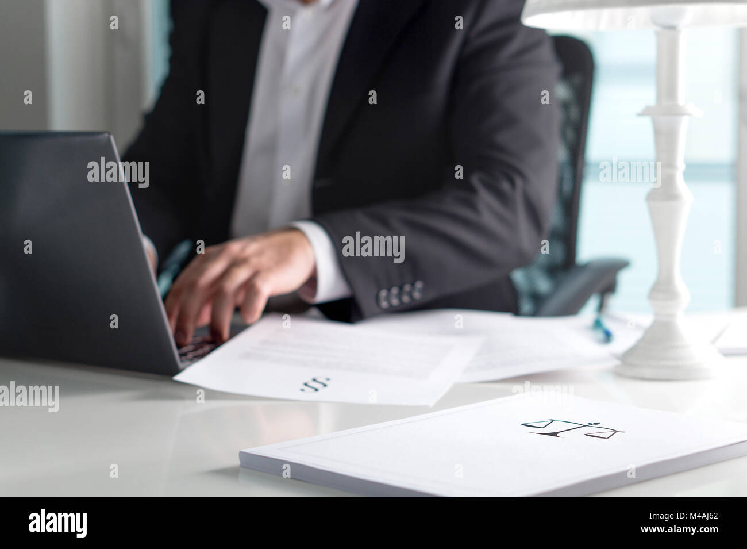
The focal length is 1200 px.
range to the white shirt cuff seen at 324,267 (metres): 1.28
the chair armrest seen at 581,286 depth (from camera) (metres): 1.55
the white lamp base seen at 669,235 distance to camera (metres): 1.11
